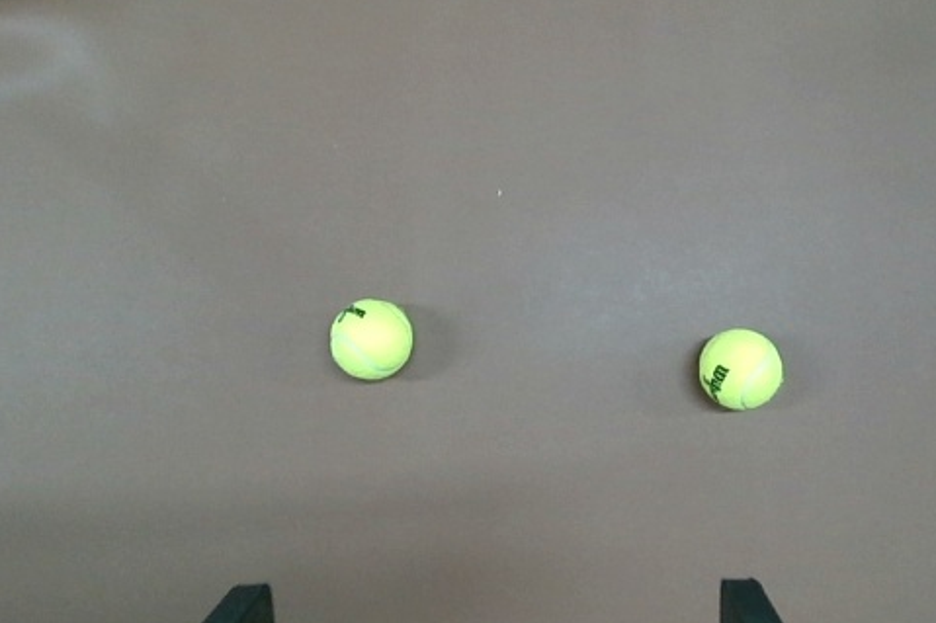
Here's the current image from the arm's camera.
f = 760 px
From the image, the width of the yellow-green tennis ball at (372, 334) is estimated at 2.6 in.
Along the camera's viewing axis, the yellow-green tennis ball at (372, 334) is 24.2 in out.
